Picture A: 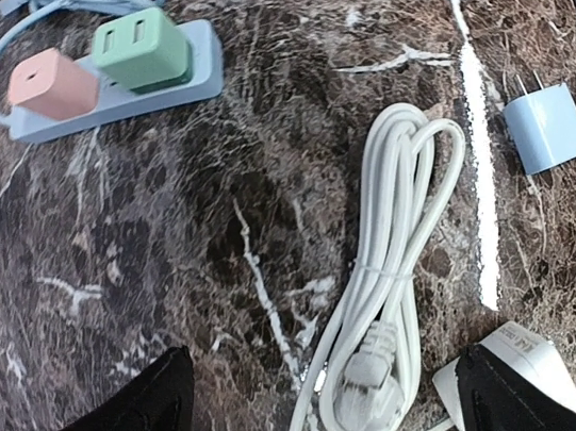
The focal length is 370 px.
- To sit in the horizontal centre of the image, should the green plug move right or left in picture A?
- Right.
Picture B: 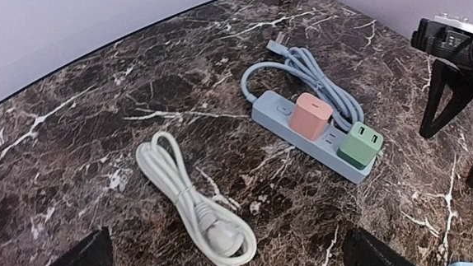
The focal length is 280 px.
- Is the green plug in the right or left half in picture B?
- Right.
